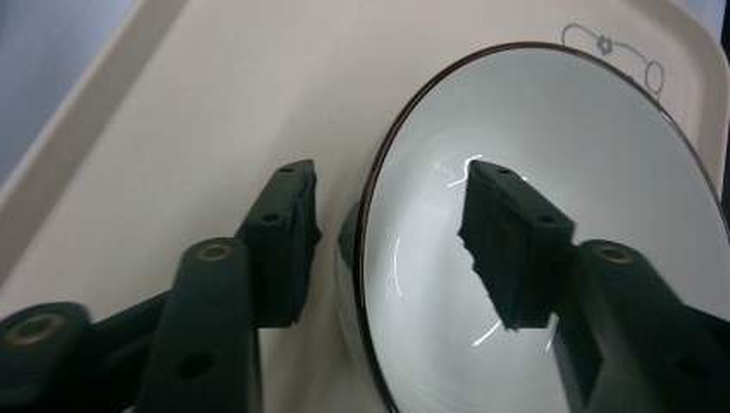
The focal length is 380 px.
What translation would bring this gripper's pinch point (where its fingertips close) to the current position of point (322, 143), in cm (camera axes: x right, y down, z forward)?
(-2.1, -1.9, 3.4)

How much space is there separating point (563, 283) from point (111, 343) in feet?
0.285

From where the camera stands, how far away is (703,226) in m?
0.113

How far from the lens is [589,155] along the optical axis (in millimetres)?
128

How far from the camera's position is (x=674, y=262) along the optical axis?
0.397 ft

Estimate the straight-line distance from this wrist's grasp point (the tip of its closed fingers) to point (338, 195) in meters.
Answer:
0.036

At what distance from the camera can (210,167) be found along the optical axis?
0.417ft

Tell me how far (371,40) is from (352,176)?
0.060m

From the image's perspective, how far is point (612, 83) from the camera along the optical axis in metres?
0.107

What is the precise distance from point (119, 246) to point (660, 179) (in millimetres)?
171

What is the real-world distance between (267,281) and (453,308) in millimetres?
93

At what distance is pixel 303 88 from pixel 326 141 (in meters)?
0.022

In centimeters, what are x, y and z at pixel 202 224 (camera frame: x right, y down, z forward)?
(-5.4, 0.6, 12.4)

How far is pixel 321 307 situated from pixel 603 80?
0.373 feet

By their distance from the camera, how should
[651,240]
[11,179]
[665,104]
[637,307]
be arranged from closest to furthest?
[637,307] → [11,179] → [651,240] → [665,104]

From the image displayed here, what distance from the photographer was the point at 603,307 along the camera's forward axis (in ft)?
0.202

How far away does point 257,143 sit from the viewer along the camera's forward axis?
13.4 cm

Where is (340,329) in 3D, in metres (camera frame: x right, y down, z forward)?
(-0.009, 0.044, 0.133)

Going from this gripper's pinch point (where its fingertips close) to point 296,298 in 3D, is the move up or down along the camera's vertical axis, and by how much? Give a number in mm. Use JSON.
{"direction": "down", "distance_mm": 25}

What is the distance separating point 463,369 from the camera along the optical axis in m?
0.146

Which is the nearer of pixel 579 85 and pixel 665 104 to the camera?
pixel 579 85

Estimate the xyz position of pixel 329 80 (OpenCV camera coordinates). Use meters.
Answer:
(-0.014, -0.050, 0.147)

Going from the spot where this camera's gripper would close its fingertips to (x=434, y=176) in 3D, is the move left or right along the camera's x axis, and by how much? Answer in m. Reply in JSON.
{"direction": "right", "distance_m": 0.024}

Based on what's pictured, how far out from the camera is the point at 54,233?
110 millimetres

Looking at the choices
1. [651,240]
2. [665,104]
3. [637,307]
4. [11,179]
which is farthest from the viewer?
[665,104]

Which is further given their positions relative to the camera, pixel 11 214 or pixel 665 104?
pixel 665 104

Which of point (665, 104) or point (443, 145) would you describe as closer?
point (443, 145)
